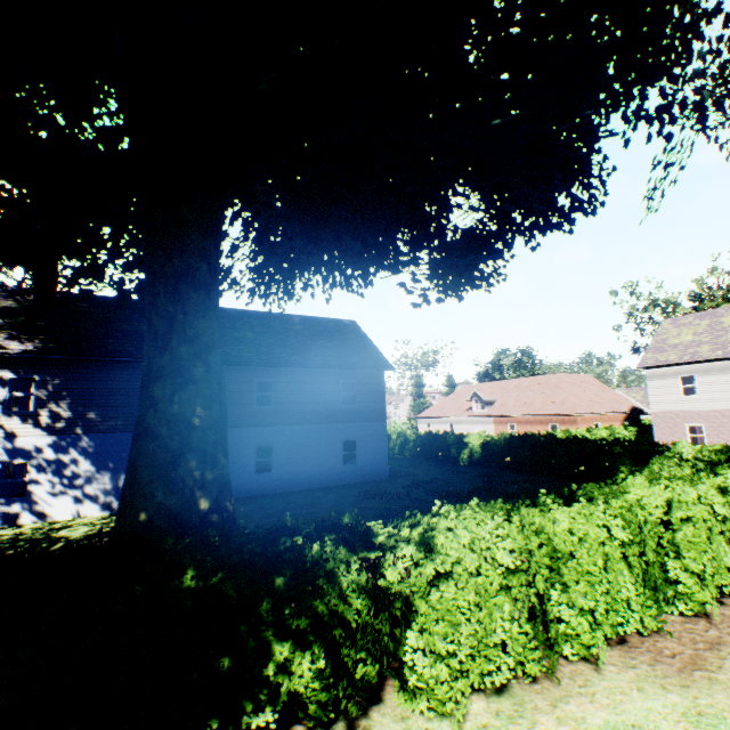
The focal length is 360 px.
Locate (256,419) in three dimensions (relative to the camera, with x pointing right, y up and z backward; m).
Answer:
(-5.81, -2.89, -19.47)

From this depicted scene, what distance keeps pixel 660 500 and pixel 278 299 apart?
15.7m

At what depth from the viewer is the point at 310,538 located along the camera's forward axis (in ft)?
18.3

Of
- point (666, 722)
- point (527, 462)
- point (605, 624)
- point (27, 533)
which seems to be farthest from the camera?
point (527, 462)

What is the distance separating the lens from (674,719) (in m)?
4.59

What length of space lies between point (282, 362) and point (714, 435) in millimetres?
29195

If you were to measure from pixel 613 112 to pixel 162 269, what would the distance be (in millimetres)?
11795

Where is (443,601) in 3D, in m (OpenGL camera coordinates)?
(1.00, -3.02, -4.66)

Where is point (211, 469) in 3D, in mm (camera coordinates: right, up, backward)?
(-3069, -2088, -7301)

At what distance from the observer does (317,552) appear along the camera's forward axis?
17.1ft

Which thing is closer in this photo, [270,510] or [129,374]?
[270,510]

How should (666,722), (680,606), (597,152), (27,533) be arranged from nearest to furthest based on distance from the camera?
(666,722), (680,606), (597,152), (27,533)

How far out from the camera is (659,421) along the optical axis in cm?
2769

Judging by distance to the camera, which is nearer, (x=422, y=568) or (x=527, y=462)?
(x=422, y=568)

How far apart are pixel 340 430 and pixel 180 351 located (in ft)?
48.7

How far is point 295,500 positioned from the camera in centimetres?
1752

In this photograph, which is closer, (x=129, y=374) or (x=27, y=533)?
(x=27, y=533)

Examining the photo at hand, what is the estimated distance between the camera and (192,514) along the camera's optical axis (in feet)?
22.9

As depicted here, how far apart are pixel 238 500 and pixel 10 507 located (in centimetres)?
874

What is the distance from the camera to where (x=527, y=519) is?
5711 millimetres

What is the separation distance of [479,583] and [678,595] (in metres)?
4.62

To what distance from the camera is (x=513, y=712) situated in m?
4.77

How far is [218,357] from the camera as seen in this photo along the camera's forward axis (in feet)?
26.4
